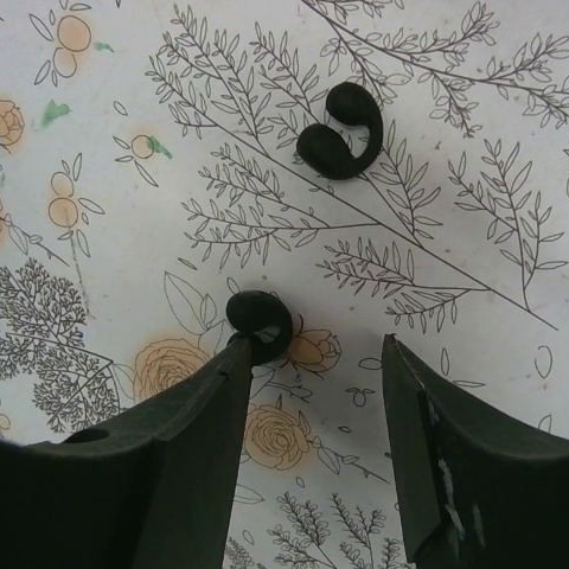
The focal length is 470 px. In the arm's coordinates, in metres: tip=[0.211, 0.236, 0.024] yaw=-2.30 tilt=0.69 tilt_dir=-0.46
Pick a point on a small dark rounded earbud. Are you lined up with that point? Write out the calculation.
Small dark rounded earbud: pixel (321, 147)
Where the gripper would land, going straight down: (324, 337)
Offset right in the picture ≈ 0.003 m
Offset up in the picture ≈ 0.061 m
Picture right, in the arm's axes = (cos(yaw), sin(yaw)) = (cos(-2.30), sin(-2.30)) = (-0.666, -0.746)
Picture up, in the arm's axes = (-sin(yaw), cos(yaw)) = (0.746, -0.666)
Move = offset right * picture right + offset up * picture up = 0.003 * (-0.666, -0.746) + 0.061 * (0.746, -0.666) = (0.044, -0.043) m
Target = tip + move = (0.211, 0.236) + (0.044, -0.043) = (0.255, 0.193) m
Distance to move = sqrt(0.044^2 + (-0.043)^2) = 0.062 m
Lined up (within 0.02 m)? 0.062 >= 0.02, so no
